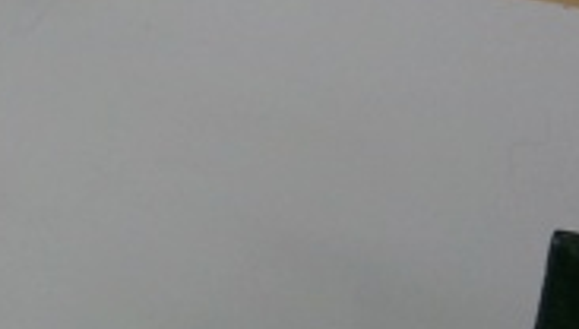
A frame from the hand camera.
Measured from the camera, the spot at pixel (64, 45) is 33.4 cm away.
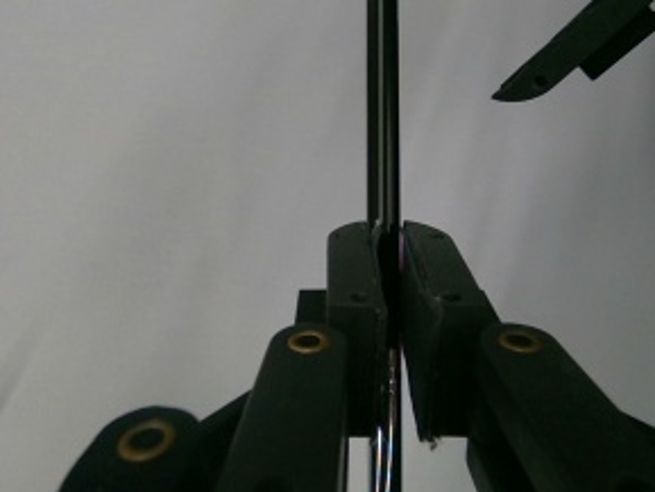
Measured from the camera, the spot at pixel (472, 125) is 25.5 cm away.
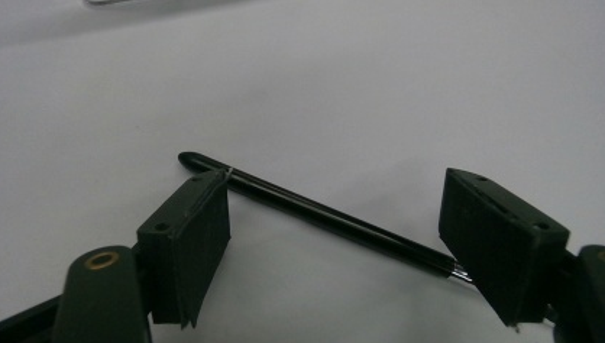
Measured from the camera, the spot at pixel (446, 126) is 13.5 cm away.
